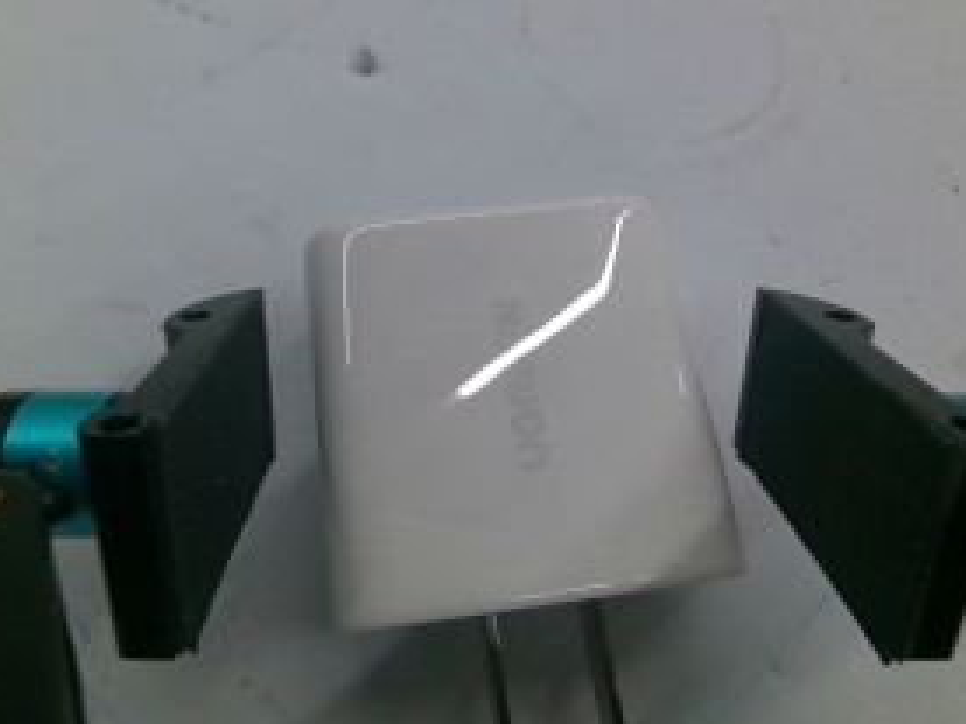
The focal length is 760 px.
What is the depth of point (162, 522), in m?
0.07
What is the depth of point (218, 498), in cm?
7.9
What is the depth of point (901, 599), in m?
0.07
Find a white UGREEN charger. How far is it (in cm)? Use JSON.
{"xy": [519, 452], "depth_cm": 7.8}
